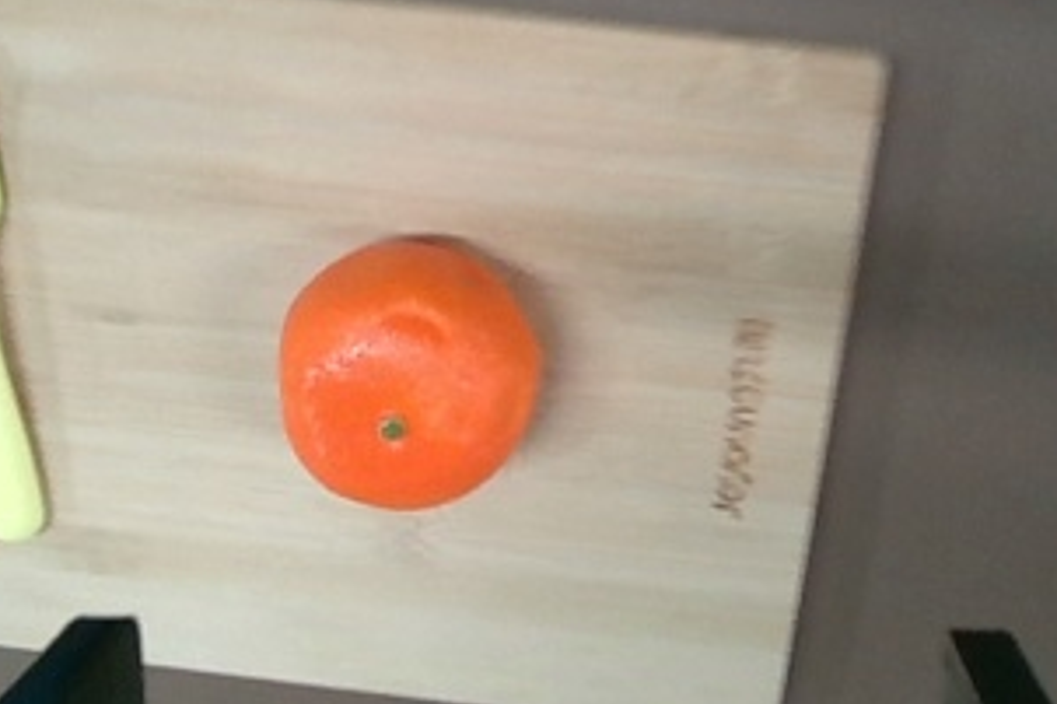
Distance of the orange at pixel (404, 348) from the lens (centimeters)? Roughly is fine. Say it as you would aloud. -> thirty-six centimetres
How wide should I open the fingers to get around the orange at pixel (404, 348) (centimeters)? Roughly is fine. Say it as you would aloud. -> seven centimetres
